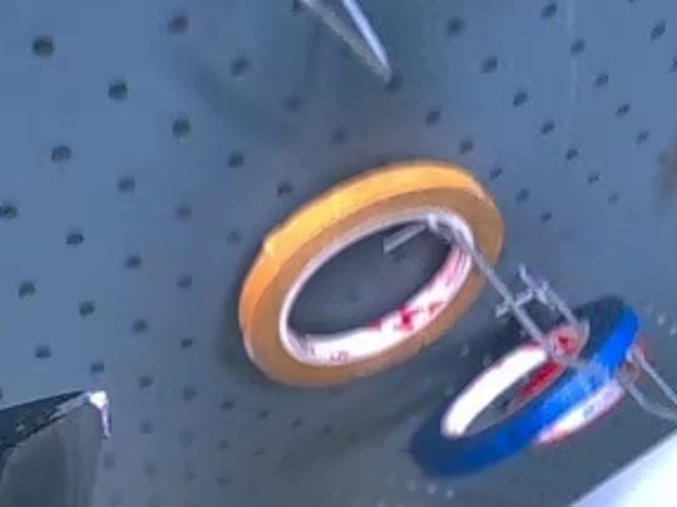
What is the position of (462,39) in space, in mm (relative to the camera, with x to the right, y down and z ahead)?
(37, -64, 288)

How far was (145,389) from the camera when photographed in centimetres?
34.7

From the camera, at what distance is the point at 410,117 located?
11.87 inches

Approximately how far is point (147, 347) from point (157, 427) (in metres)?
0.06

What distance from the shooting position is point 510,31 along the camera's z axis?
29.5cm

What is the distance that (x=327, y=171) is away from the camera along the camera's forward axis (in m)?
0.30

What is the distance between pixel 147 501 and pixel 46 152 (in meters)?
0.21

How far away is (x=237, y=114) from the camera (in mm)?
271

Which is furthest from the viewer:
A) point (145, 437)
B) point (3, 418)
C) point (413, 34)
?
point (145, 437)

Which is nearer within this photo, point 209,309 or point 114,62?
point 114,62

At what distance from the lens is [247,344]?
0.34 meters

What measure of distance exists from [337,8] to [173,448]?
208mm

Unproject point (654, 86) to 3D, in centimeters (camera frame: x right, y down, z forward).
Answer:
(11.5, -6.0, 34.5)

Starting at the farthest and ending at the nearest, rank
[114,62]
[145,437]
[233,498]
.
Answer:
[233,498]
[145,437]
[114,62]

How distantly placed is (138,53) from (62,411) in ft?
0.53

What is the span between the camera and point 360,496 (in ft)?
1.64

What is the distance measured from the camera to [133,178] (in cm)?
27.1

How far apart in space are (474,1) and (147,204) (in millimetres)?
113

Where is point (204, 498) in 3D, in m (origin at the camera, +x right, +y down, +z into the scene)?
(-0.063, 0.116, 0.431)

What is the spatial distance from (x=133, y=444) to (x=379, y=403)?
11.7 centimetres

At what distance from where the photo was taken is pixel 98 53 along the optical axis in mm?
237

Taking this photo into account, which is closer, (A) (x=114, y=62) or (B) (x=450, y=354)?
(A) (x=114, y=62)
